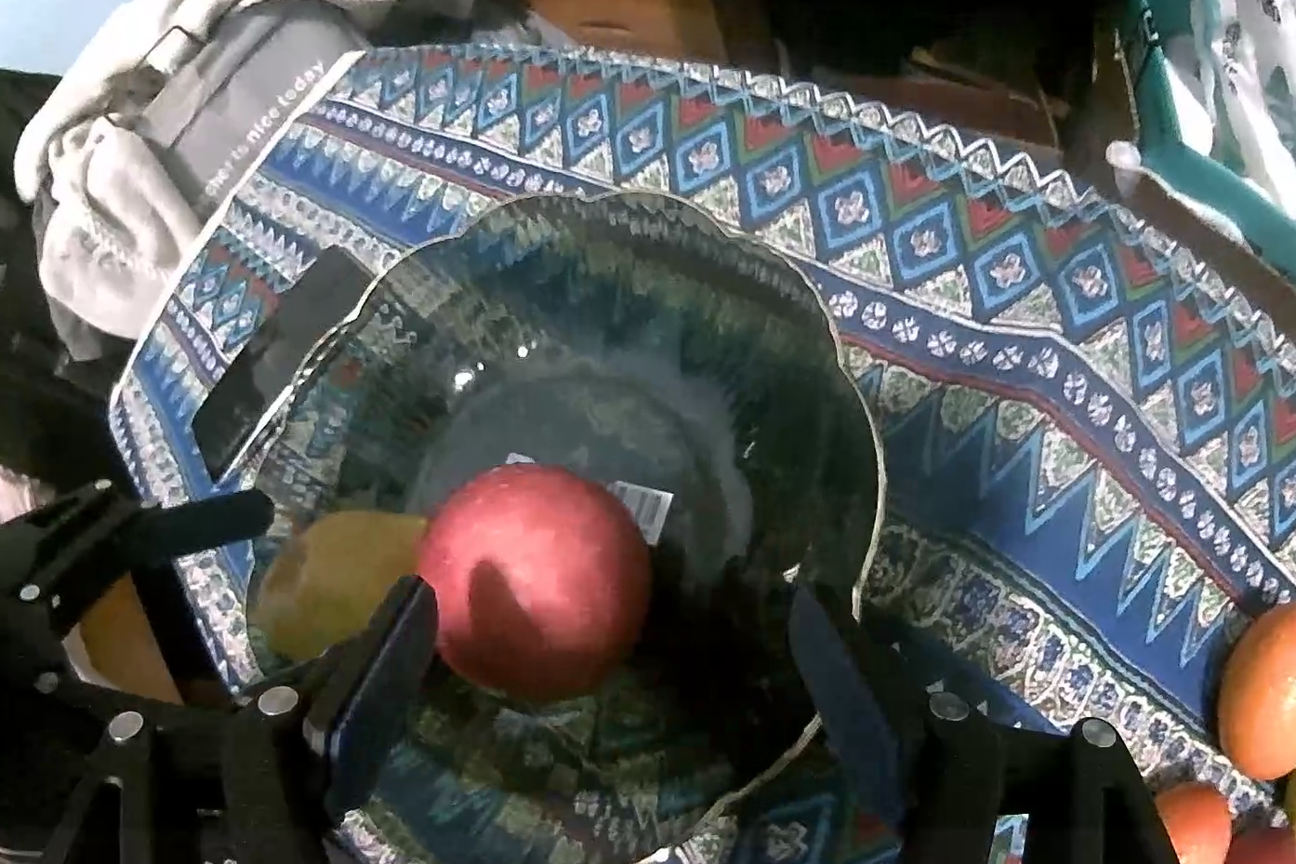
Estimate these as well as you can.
**Question:** If the camera were pointing due south, would the dark red apple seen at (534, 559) be east or west of the yellow fruit seen at (327, 579)?
**Answer:** west

**Question:** Suppose the robot picks up the dark red apple, then the yellow fruit seen at (327, 579). Which way does its hand move between the picks, left or right?
**Answer:** left

